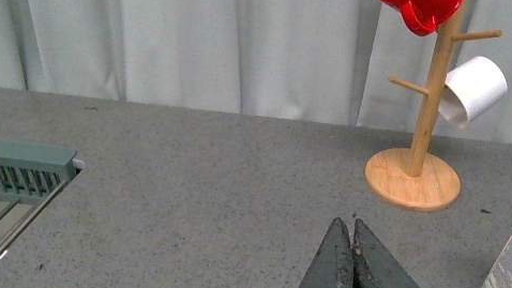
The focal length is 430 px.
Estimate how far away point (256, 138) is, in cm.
66.6
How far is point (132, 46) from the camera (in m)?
0.691
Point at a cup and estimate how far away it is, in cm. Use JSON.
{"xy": [476, 85], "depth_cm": 50.7}
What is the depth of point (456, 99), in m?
0.536
